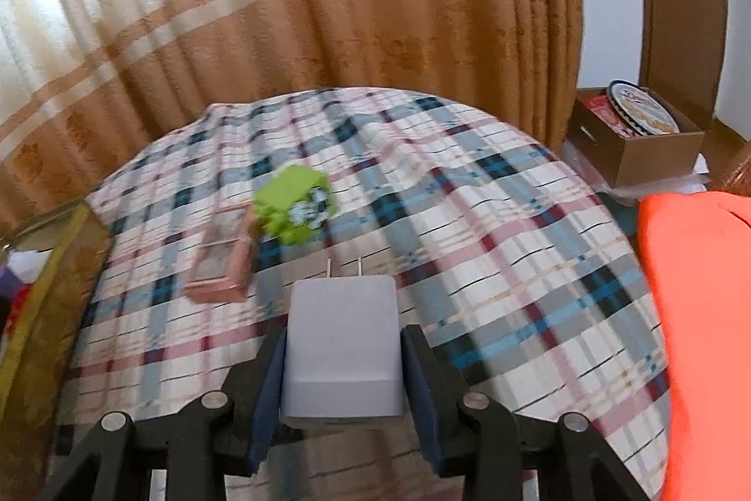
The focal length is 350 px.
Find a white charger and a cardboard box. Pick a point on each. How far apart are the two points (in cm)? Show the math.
White charger: at (342, 355), depth ≈ 10.3 cm
Cardboard box: at (627, 162), depth ≈ 57.5 cm
Gap in the image plane ≈ 69.0 cm
Depth gap = 57.5 − 10.3 = 47.2 cm
Distance = √(gap in the image plane² + depth gap²) = √(69.0² + 47.2²) = 83.6 cm
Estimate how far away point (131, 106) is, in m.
0.501
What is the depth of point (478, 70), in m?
0.635
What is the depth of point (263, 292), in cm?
19.7
